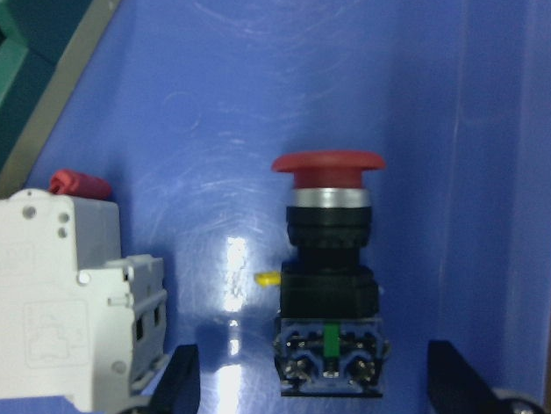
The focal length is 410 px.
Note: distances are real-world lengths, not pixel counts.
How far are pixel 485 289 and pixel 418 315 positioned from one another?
0.027m

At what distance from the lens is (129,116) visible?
164mm

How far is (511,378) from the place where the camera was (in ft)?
0.461

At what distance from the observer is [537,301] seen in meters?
0.132

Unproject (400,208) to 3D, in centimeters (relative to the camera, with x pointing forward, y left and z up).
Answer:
(15.9, -4.9, -0.1)

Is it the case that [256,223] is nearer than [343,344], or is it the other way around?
[343,344]

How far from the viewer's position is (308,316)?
128 millimetres

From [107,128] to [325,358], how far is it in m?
0.120

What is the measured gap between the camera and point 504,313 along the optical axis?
0.456 feet

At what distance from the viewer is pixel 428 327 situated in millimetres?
155

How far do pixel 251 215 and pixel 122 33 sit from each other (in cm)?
9.0

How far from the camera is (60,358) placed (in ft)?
0.408

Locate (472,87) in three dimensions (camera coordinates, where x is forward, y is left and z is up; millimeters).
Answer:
(154, -75, 45)

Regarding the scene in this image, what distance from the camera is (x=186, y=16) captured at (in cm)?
16.5

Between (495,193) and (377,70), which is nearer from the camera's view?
(495,193)

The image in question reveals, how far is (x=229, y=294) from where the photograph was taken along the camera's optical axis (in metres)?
0.159

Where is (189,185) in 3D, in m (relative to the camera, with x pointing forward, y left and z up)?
(0.162, 0.034, 0.008)

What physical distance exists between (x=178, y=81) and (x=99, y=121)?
36mm

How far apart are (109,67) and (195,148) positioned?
0.158ft

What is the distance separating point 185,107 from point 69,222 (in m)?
0.064

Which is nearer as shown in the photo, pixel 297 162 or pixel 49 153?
pixel 297 162
